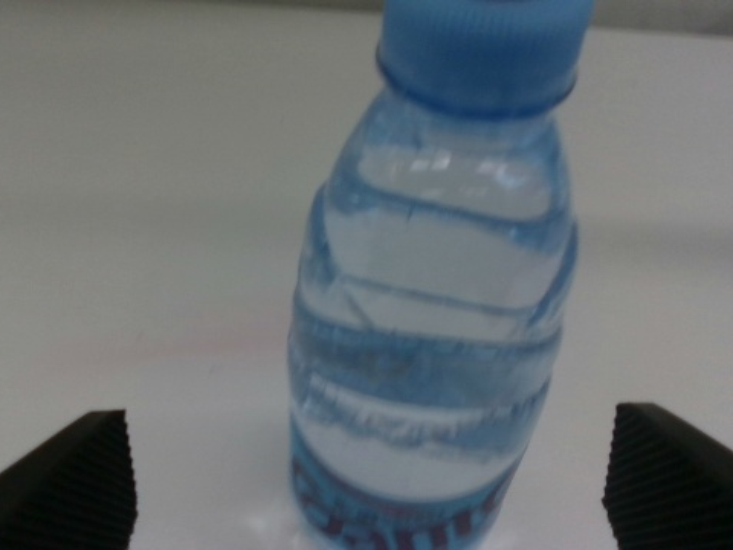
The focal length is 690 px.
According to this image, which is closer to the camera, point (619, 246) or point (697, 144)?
point (619, 246)

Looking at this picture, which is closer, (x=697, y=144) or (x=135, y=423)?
(x=135, y=423)

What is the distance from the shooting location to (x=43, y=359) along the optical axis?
25.0 cm

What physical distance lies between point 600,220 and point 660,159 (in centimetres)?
6.7

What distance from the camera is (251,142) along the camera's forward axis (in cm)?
36.0

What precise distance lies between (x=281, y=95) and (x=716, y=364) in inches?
10.21

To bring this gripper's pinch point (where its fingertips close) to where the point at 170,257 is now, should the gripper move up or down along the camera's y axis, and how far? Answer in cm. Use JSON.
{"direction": "up", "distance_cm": 4.0}

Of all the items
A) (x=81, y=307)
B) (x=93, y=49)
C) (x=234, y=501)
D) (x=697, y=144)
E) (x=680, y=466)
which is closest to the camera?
(x=680, y=466)

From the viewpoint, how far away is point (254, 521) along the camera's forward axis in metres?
0.214

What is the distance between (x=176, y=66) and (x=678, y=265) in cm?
29.5

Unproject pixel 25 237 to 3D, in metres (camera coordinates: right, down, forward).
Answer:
(-0.149, -0.016, 0.296)

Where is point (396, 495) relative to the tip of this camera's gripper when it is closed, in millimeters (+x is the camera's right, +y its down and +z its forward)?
(8, 38, 103)

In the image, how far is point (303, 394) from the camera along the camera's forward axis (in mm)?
245

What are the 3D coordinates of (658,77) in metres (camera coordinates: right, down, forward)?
(0.178, -0.120, 0.432)

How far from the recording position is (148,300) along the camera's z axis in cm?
27.4

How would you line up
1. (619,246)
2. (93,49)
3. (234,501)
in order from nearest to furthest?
1. (234,501)
2. (619,246)
3. (93,49)

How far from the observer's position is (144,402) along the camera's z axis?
9.47 inches

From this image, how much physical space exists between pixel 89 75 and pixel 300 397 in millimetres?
259

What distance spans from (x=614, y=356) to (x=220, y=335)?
0.501 ft

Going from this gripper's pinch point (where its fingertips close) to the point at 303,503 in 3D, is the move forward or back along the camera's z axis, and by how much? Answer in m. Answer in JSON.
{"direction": "forward", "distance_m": 0.100}

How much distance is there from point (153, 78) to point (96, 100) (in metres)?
0.037

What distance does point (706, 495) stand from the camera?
9.1cm

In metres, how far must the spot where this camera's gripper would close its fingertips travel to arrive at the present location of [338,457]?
0.115

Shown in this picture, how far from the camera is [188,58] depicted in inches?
16.42

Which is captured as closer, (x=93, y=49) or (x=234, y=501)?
(x=234, y=501)

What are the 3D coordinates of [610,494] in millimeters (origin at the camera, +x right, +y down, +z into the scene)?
(41, 37, 119)

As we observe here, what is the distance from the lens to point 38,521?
3.49 inches
